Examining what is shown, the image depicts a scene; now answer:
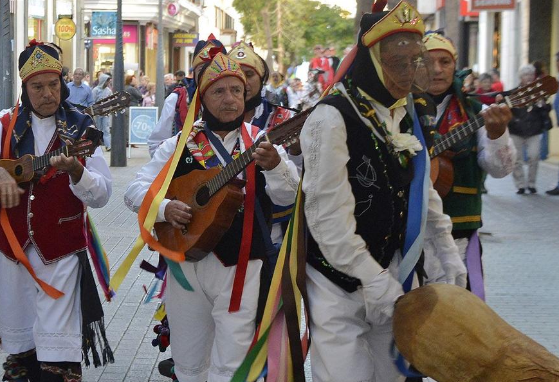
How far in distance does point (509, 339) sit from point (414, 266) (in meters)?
0.77

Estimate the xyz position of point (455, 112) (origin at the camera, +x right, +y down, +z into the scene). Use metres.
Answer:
(0.87, -0.39, 6.50)

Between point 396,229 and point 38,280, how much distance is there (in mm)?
2114

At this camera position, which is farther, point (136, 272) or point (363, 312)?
point (136, 272)

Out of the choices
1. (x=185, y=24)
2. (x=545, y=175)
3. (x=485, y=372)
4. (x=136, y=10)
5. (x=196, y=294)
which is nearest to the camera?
(x=485, y=372)

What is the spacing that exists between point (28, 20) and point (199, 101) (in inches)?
1080

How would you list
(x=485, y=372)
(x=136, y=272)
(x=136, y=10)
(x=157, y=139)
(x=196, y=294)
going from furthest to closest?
(x=136, y=10) → (x=136, y=272) → (x=157, y=139) → (x=196, y=294) → (x=485, y=372)

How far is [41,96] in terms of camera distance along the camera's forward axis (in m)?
6.28

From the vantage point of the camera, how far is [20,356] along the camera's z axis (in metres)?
6.42

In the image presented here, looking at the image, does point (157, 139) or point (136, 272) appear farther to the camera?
point (136, 272)

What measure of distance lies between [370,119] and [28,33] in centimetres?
2890

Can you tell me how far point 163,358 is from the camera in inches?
331

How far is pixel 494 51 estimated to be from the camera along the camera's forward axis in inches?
1380

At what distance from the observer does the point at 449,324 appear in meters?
4.35

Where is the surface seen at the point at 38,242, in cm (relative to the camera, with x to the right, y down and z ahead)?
(-120, 26, 628)

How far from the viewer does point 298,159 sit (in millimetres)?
6529

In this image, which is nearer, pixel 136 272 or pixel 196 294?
pixel 196 294

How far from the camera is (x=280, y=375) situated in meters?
5.48

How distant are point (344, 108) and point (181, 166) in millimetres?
1570

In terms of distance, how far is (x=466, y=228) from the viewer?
6.41 metres

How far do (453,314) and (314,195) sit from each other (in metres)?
0.73

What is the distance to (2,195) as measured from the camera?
6.07m

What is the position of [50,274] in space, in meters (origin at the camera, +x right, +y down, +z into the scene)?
(-1.15, 0.42, 6.31)
